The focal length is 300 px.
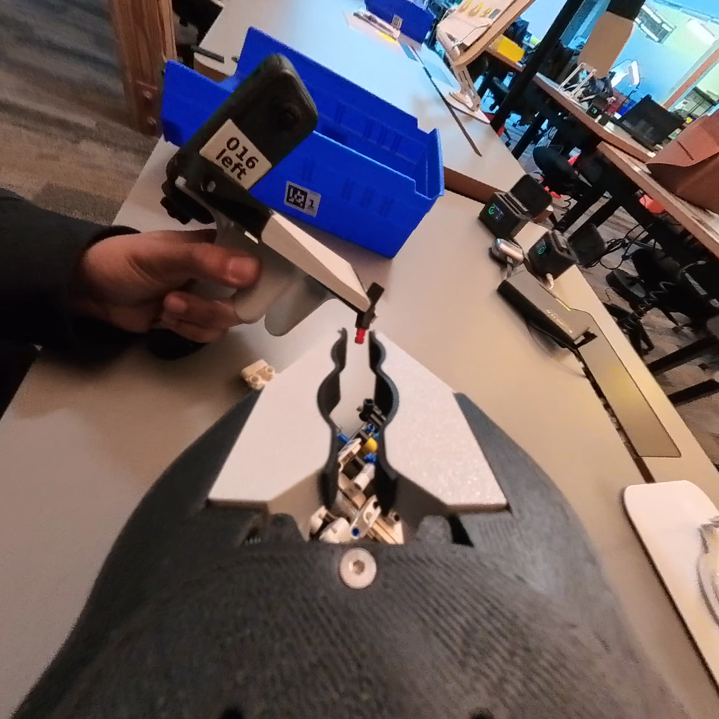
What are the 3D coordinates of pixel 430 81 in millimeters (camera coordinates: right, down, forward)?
(227, -895, 970)

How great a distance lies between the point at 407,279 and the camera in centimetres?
39.8

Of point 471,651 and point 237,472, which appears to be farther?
point 237,472

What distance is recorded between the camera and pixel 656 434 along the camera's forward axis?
1.360 ft

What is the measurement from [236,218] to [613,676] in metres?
0.187

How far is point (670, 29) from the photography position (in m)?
4.961

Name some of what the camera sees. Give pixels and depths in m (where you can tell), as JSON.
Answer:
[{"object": "blue bin", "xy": [350, 175], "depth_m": 0.321}, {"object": "pin", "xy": [360, 336]}]

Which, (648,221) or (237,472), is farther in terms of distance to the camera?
(648,221)

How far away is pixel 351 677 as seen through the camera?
0.129 feet

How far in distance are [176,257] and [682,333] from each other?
3.824 meters

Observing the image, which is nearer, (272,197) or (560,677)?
(560,677)

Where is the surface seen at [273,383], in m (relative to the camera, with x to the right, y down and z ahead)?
(-0.028, 0.008, 0.097)

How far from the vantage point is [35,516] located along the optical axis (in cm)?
16.0

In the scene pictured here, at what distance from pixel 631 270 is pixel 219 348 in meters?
4.189

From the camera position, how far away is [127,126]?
1.483 metres

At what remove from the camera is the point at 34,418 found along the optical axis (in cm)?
18.2

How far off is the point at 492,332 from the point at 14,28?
284.1 centimetres

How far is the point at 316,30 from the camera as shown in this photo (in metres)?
0.793
